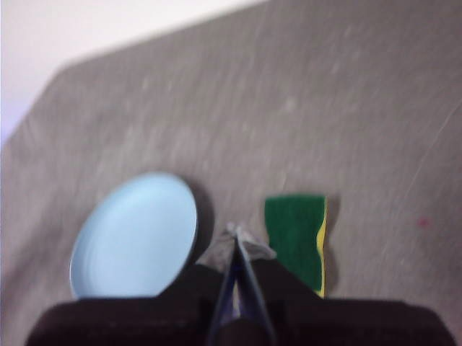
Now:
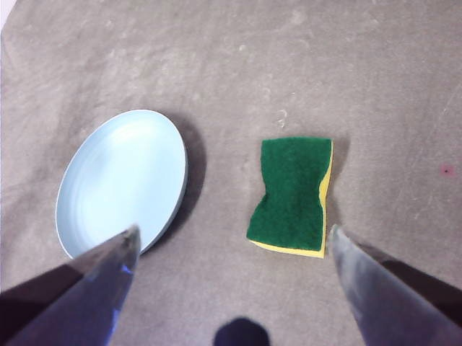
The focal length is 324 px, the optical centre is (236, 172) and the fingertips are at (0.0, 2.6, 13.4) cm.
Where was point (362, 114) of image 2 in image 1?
[349, 178]
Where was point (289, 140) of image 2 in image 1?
[288, 198]
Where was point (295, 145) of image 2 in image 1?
[294, 203]
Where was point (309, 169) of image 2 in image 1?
[307, 222]
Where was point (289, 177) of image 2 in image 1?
[290, 229]
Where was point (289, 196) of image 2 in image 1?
[290, 245]
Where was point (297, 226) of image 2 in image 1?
[299, 270]
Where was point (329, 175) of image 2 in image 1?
[325, 227]
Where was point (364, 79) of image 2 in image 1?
[349, 151]
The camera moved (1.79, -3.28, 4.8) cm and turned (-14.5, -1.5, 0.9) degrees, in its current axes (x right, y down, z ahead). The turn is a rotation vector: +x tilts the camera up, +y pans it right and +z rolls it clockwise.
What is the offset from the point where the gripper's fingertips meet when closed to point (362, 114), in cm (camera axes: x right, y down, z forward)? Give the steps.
In image 1: (349, 178)
Lens distortion: small
Without the rotation = (349, 178) rotated by (14.5, 1.5, -0.9) degrees = (361, 92)
Disparity in y = 92 − 114 = -22 px
Pixels from centre = 92 − 172 = -80 px
Depth = (focal length × move down − pixels from centre × move ahead) / disparity = (324 × (-3.28) − (-80) × 4.8) / (-22) = (-1062.72 − (-384)) / (-22) = -678.72 / (-22) = 30.9 cm
Right of the camera ≈ 11.9 cm
Down from the camera ≈ -5.4 cm
From the fingertips = (right, down, depth) − fingertips = (11.9, -5.4, 30.9) − (0.0, 2.6, 13.4) = (11.9, -8.0, 17.5) cm
If I closed now, would that point be between the fingertips? no
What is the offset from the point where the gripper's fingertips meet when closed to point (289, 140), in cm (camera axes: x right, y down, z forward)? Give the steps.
In image 1: (288, 198)
Lens distortion: small
Without the rotation = (288, 198) rotated by (14.5, 1.5, -0.9) degrees = (297, 114)
Disparity in y = 114 − 140 = -26 px
Pixels from centre = 114 − 172 = -58 px
Depth = (focal length × move down − pixels from centre × move ahead) / disparity = (324 × (-3.28) − (-58) × 4.8) / (-26) = (-1062.72 − (-278.4)) / (-26) = -784.32 / (-26) = 30.2 cm
Right of the camera = (x − centre x) × depth / focal length = (289 − 236) × 30.2 / 324 = 4.9 cm
Down from the camera = (y − centre y) × depth / focal length = (140 − 172) × 30.2 / 324 = -3.0 cm
From the fingertips = (right, down, depth) − fingertips = (4.9, -3.0, 30.2) − (0.0, 2.6, 13.4) = (4.9, -5.6, 16.8) cm
If I closed now, would that point be between the fingertips? no
